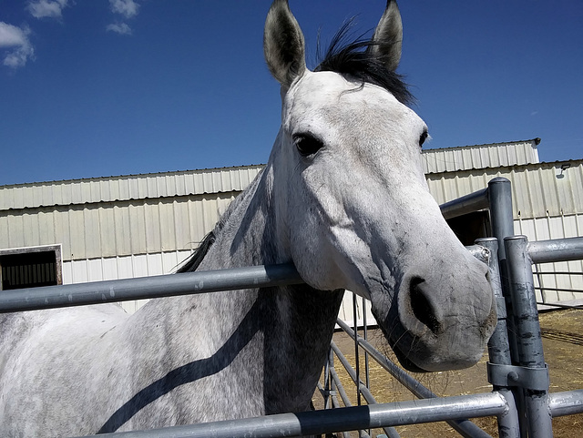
[request] From where this photo was taken, how far away is the gate latch? [mm] A rough figure will do. Leave out the unit.
[reply] 808
[request] The gate latch: how long? [mm] A rough figure will do. Leave out the unit.
[reply] 105
